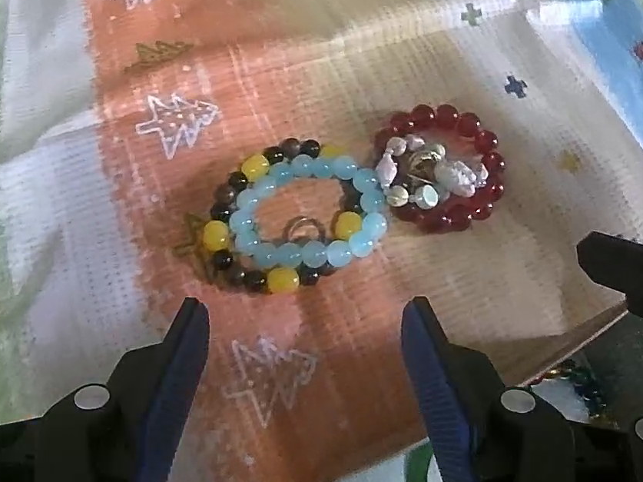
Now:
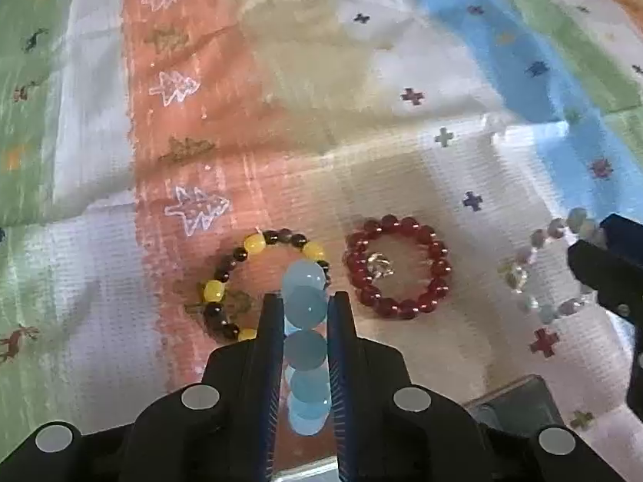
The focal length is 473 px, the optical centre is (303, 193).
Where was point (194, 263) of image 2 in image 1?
[180, 191]
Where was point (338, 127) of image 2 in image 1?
[343, 7]
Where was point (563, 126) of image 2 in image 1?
[597, 5]
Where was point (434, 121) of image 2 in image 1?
out of view
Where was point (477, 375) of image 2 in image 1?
[551, 298]
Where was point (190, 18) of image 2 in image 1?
out of view
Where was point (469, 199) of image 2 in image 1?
[511, 84]
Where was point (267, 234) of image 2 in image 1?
[269, 151]
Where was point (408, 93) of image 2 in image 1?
out of view
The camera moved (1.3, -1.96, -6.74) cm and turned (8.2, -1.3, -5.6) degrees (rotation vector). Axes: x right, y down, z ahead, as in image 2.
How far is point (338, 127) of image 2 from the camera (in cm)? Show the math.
In image 1: (343, 7)
Lens distortion: too large to triangulate
Depth ≈ 34.9 cm
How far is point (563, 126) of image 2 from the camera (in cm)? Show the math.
In image 1: (597, 5)
Lens distortion: too large to triangulate
Depth ≈ 36.6 cm
